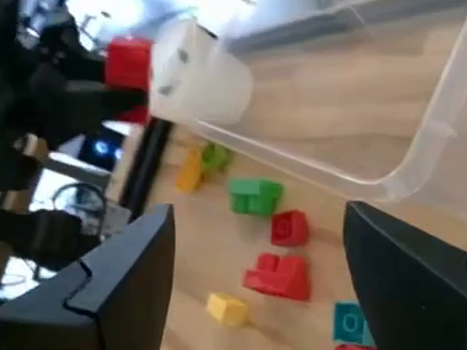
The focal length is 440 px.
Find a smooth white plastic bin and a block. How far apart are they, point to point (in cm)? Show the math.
Smooth white plastic bin: at (375, 80), depth: about 44.3 cm
Block: at (226, 308), depth: about 46.2 cm
Offset across the image: about 28.4 cm
Depth offset = 46.2 - 44.3 = 1.9 cm
Distance = sqrt(offset across the image^2 + depth offset^2) = sqrt(28.4^2 + 1.9^2) = 28.5 cm
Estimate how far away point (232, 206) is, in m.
0.514
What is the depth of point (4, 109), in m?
0.285
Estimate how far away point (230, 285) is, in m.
0.506
